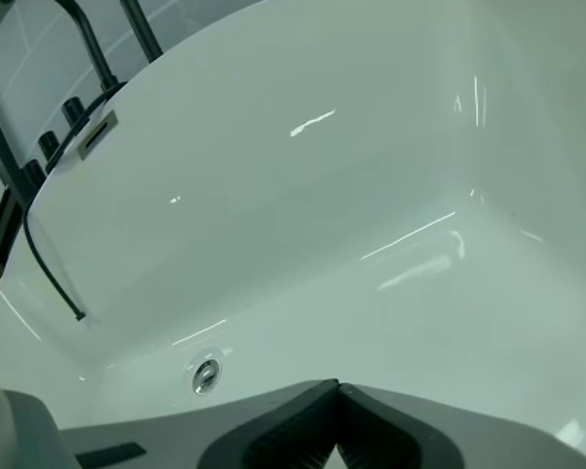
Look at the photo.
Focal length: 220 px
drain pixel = (205,374)
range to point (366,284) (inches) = 12.2
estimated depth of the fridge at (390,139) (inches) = Not in the image
